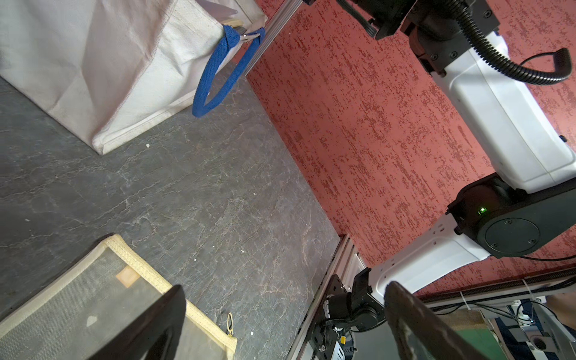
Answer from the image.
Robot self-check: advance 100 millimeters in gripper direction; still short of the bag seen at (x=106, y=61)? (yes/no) yes
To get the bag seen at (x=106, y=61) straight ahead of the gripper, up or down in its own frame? up
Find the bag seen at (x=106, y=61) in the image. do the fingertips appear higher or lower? lower
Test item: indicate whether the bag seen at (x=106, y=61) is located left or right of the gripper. left
